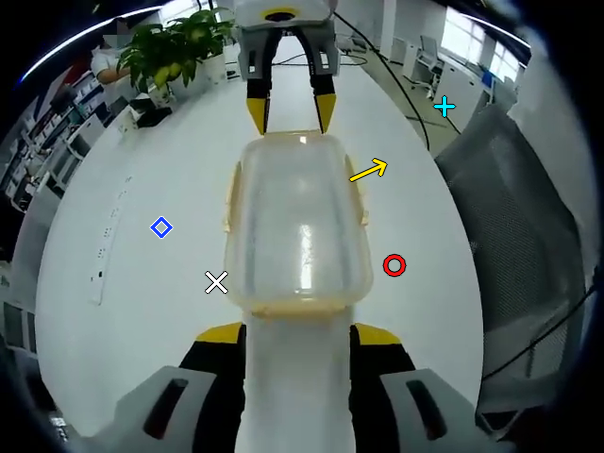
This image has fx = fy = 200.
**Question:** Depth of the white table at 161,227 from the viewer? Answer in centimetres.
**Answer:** about 24.1cm

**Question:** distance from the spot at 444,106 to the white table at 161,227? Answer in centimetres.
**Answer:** about 298.7cm

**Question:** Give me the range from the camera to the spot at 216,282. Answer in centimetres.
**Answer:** about 20.6cm

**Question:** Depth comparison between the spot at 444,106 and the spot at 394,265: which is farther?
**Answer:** the spot at 444,106

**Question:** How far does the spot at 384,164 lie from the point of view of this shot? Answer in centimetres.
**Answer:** about 27.5cm

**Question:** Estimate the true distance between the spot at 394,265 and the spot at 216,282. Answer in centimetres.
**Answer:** about 20.2cm

